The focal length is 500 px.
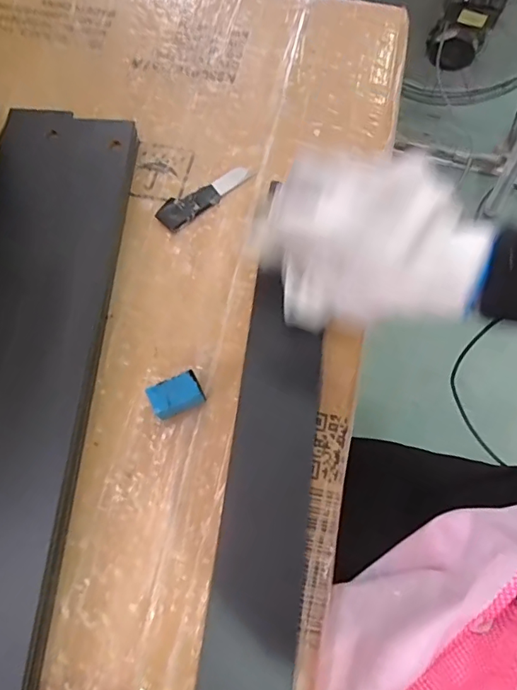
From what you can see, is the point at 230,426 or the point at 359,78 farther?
the point at 359,78

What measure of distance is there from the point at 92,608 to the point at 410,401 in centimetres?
87.9

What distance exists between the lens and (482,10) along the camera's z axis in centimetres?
107.9

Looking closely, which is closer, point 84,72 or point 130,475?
point 130,475

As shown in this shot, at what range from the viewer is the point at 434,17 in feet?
4.02

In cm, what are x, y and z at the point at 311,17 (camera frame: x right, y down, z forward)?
(5.9, -36.2, 55.0)

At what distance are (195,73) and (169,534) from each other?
0.45 meters

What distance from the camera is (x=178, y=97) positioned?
1.678ft

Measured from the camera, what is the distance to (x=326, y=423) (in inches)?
15.46

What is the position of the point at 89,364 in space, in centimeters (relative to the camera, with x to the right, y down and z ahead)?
(-14.0, 1.7, 41.4)

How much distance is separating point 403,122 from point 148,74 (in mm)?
1159

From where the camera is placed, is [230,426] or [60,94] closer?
[230,426]

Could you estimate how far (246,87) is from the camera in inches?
20.35

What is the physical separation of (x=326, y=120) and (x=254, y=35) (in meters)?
0.14

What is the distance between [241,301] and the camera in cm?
43.4

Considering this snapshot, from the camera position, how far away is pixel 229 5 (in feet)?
1.82

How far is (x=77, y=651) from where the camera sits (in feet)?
1.11

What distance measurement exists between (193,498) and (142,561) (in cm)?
5.6

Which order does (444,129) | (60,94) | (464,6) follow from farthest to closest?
(444,129), (464,6), (60,94)

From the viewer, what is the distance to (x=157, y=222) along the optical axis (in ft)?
1.50

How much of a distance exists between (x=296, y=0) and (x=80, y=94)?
0.27 metres

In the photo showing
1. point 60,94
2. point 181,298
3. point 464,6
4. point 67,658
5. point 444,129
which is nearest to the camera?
point 67,658

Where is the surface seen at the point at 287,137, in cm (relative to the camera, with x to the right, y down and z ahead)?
(2.9, -20.4, 49.0)
